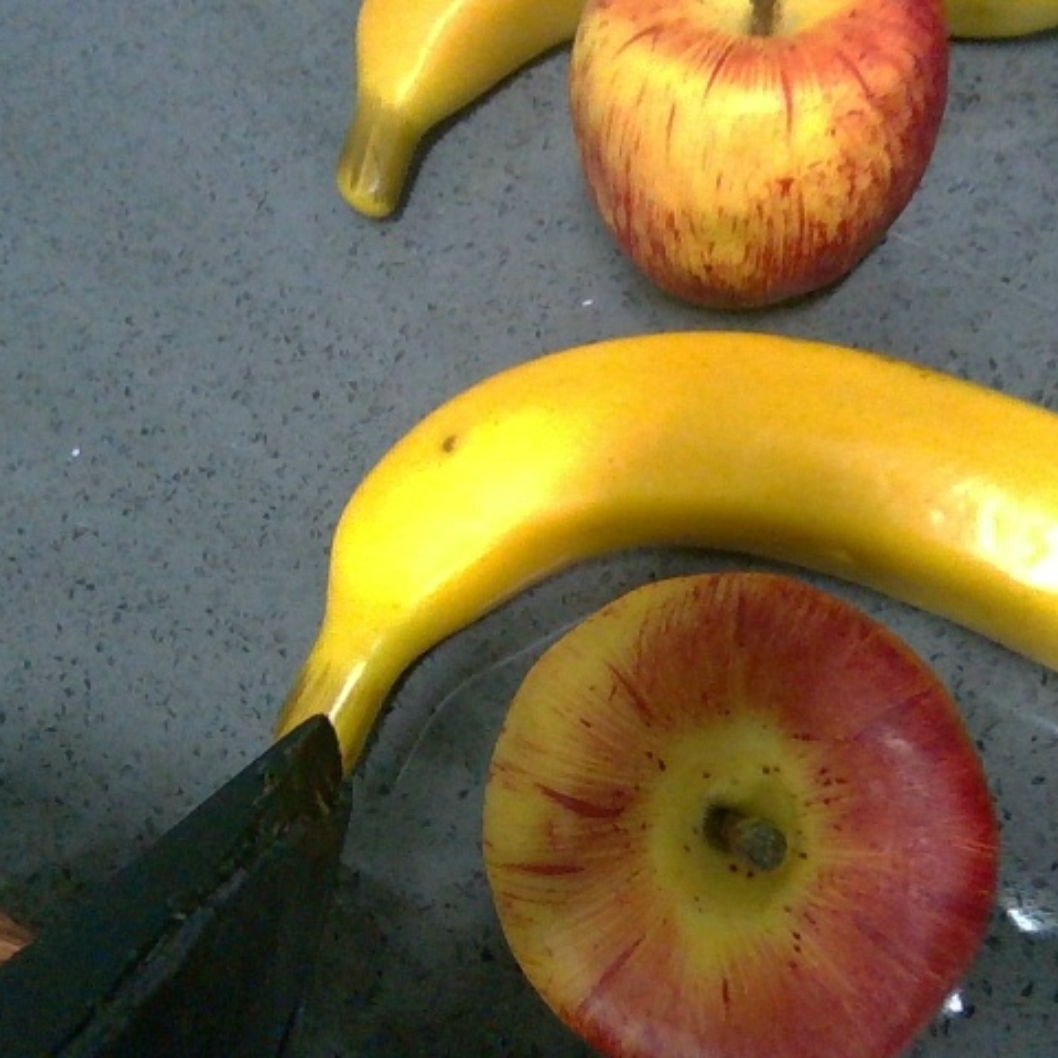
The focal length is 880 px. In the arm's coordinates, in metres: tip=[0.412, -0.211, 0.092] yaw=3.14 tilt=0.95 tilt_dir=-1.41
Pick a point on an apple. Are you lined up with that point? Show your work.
Apple: pixel (741, 836)
Spot straight below the gripper: (697, 740)
Offset right in the picture ~ 0.005 m
Offset up in the picture ~ -0.011 m
Picture right, in the arm's axes = (cos(yaw), sin(yaw)) = (cos(3.14), sin(3.14)) = (-1.000, 0.002)
Picture up, in the arm's axes = (-sin(yaw), cos(yaw)) = (-0.002, -1.000)
Move = offset right * picture right + offset up * picture up = 0.005 * (-1.000, 0.002) + (-0.011) * (-0.002, -1.000) = (-0.005, 0.011) m
Goal = tip + move = (0.412, -0.211) + (-0.005, 0.011) = (0.407, -0.200) m
Distance to move = sqrt((-0.005)**2 + 0.011**2) = 0.012 m
Lined up (within 0.02 m)? 0.012 < 0.02, so yes
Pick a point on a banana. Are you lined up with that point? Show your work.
Banana: pixel (913, 483)
Spot straight below the gripper: (697, 740)
Offset right in the picture ~ 0.034 m
Offset up in the picture ~ 0.045 m
Picture right, in the arm's axes = (cos(yaw), sin(yaw)) = (cos(3.14), sin(3.14)) = (-1.000, 0.002)
Picture up, in the arm's axes = (-sin(yaw), cos(yaw)) = (-0.002, -1.000)
Move = offset right * picture right + offset up * picture up = 0.034 * (-1.000, 0.002) + 0.045 * (-0.002, -1.000) = (-0.034, -0.045) m
Goal = tip + move = (0.412, -0.211) + (-0.034, -0.045) = (0.378, -0.256) m
Distance to move = sqrt((-0.034)**2 + (-0.045)**2) = 0.056 m
Lined up (within 0.02 m)? 0.056 >= 0.02, so no
